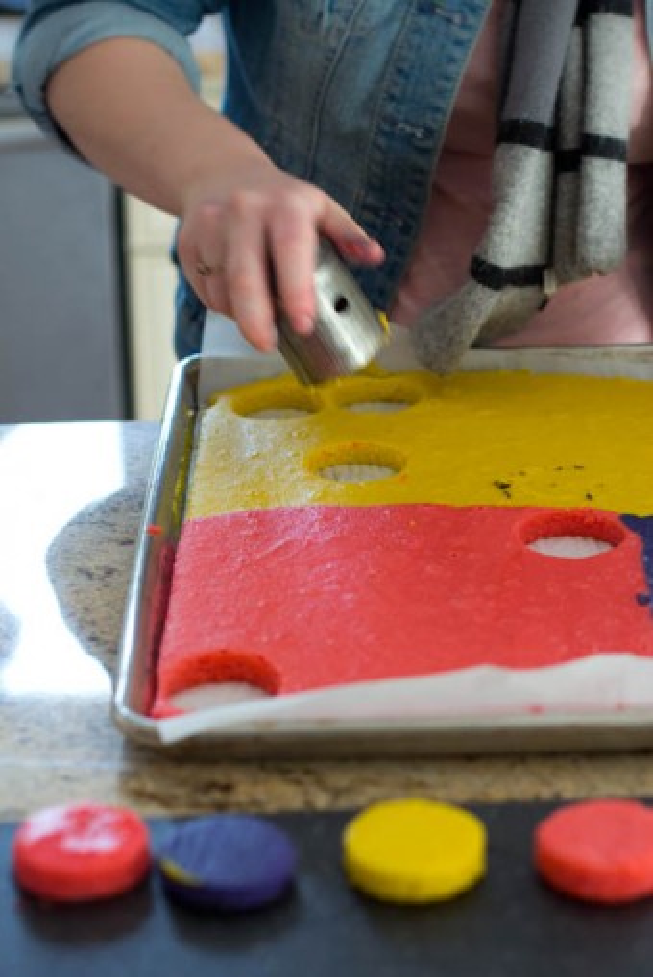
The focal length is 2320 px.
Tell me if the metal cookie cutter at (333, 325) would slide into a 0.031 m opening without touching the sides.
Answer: no
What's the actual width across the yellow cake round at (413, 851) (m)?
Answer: Maybe 0.055 m.
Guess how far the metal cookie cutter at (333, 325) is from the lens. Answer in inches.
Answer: 46.2 in.
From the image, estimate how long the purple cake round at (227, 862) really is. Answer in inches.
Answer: About 2.1 in, I think.
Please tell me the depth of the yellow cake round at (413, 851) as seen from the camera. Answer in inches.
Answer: 35.9 in or so.
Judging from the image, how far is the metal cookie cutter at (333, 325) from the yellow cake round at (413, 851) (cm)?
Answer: They're about 34.8 cm apart.
